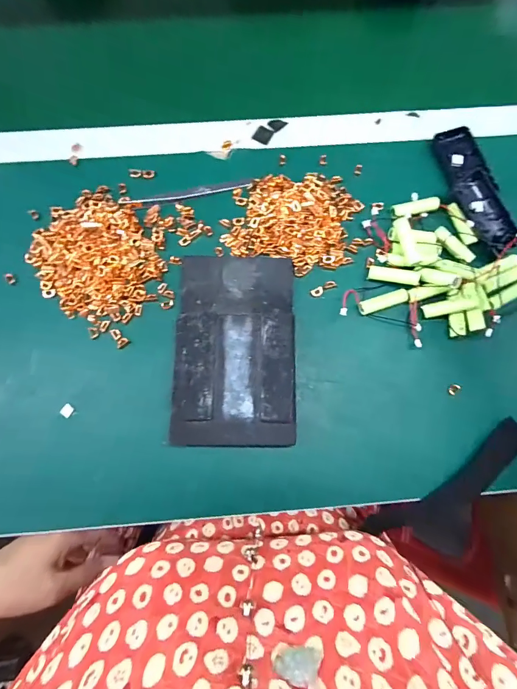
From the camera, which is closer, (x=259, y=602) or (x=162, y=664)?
(x=162, y=664)

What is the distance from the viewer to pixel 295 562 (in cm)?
27.5

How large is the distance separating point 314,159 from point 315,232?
99mm

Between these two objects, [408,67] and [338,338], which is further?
[408,67]

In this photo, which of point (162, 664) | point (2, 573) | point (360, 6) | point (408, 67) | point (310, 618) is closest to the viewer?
point (162, 664)

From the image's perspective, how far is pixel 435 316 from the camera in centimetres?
37.9

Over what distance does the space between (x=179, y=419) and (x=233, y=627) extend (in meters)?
0.162

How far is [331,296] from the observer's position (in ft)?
1.259

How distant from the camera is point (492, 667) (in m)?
0.204

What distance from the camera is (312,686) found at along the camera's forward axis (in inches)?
8.01

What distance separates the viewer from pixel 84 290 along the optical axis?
376 millimetres

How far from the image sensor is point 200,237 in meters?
0.395

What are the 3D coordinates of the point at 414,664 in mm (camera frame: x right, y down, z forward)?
(88, 181, 206)

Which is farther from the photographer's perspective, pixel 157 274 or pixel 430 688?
pixel 157 274

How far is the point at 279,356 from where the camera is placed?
343 millimetres

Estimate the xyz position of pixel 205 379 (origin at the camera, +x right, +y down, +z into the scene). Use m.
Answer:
(-0.049, 0.032, 0.335)

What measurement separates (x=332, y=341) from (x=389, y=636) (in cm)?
23.7

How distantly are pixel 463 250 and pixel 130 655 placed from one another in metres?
0.451

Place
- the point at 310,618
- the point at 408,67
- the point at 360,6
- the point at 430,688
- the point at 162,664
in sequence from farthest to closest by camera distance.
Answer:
the point at 408,67, the point at 360,6, the point at 310,618, the point at 162,664, the point at 430,688

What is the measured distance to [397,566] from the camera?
272mm

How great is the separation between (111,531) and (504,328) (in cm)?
48.0

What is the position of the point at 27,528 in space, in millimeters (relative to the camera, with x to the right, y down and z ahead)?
(-230, 182, 360)

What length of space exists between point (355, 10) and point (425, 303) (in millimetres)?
954
